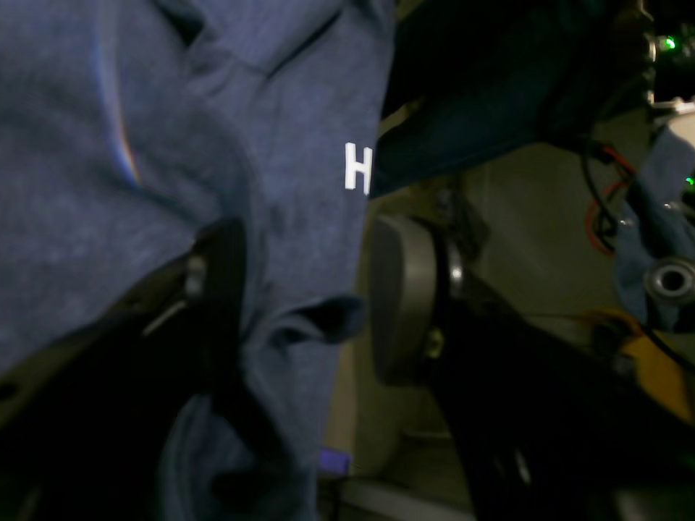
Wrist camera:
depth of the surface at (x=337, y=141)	25.2 cm
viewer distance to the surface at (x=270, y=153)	21.2 cm
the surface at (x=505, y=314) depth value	8.0 cm
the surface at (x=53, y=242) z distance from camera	12.0 cm
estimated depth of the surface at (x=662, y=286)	23.0 cm
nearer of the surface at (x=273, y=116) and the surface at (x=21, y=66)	the surface at (x=21, y=66)
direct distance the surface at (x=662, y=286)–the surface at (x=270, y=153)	23.1 cm
